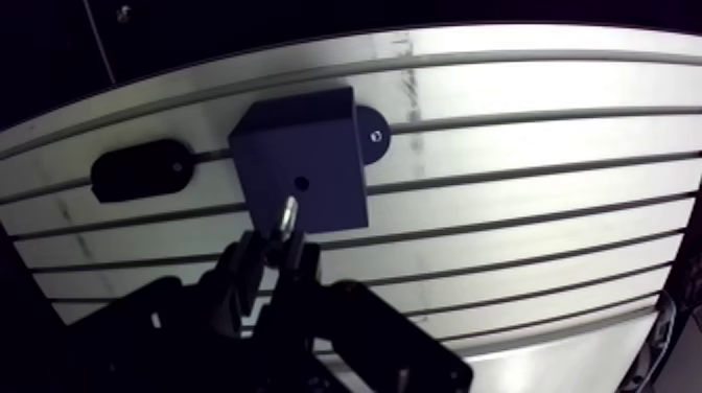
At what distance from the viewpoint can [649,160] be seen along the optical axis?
1.007 feet

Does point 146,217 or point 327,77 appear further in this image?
point 146,217

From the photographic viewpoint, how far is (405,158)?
308 millimetres

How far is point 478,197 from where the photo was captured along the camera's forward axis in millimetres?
327

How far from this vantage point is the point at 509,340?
431 millimetres

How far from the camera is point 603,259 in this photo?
0.367m

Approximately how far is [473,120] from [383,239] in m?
0.130

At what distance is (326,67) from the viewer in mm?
275

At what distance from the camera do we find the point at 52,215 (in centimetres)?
33.9

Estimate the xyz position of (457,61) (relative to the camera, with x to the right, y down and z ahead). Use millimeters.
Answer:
(80, -107, 270)

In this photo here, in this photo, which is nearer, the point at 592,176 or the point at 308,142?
the point at 308,142

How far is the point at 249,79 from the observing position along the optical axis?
0.275 metres

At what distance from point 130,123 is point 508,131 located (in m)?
0.306

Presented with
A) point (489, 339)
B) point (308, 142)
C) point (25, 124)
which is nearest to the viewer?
point (308, 142)

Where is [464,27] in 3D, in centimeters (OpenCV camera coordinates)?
(8.3, -12.7, 25.4)

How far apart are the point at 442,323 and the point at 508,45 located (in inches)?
11.28

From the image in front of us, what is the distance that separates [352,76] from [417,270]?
0.618 feet

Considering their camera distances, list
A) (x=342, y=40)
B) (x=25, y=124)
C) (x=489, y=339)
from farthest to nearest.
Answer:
1. (x=489, y=339)
2. (x=25, y=124)
3. (x=342, y=40)

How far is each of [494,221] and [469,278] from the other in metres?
0.066

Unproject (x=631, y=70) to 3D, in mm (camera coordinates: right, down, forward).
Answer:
(239, -115, 259)

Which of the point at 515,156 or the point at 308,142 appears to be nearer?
the point at 308,142

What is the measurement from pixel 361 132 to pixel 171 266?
0.230 metres

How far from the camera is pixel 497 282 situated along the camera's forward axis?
37.9cm
